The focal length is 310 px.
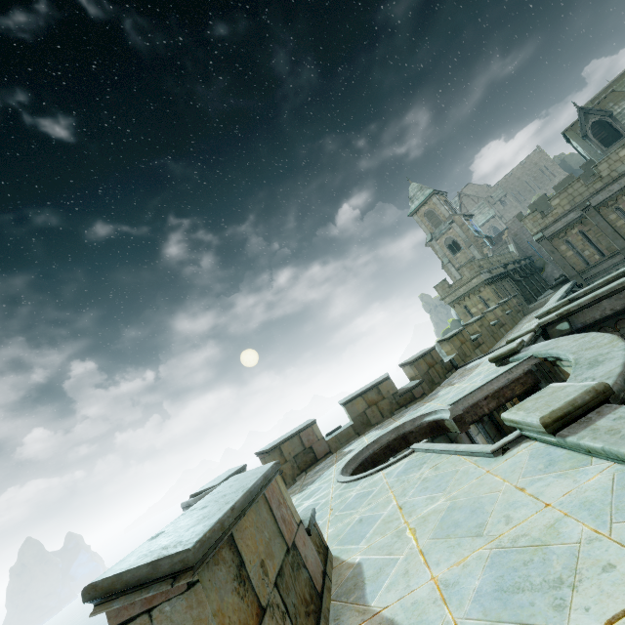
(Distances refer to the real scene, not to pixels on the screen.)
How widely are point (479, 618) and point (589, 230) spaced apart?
28766 millimetres

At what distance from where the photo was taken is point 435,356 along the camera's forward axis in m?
14.1

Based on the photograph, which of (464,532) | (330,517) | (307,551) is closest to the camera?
(464,532)

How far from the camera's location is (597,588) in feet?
6.29

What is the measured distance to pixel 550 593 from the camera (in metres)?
2.05

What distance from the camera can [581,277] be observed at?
22.8 m

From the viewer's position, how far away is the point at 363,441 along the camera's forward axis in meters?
10.8

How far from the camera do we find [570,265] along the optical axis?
23344 millimetres

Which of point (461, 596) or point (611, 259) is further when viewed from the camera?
point (611, 259)

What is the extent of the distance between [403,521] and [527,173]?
87.0 m

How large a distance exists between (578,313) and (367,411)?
28.2ft

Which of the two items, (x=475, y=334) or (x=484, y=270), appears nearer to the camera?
(x=475, y=334)

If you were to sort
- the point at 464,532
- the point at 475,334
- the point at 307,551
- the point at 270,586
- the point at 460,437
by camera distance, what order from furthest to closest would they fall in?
the point at 475,334, the point at 460,437, the point at 307,551, the point at 464,532, the point at 270,586

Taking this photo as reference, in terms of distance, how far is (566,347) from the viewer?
6.97 meters

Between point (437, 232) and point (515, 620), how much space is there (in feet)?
180

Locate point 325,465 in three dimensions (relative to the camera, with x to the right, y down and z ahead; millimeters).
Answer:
(449, 5208, 10648)

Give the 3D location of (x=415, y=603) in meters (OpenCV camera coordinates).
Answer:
(0.87, 2.44, 2.62)

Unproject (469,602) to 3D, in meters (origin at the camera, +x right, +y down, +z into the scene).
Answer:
(1.17, 2.17, 2.34)

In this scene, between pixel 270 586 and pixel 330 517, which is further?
pixel 330 517

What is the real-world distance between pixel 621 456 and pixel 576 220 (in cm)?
2720

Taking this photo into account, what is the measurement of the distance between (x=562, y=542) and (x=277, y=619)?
2.21 meters

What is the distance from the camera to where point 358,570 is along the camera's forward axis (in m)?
3.55

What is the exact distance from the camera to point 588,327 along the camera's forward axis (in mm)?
11508
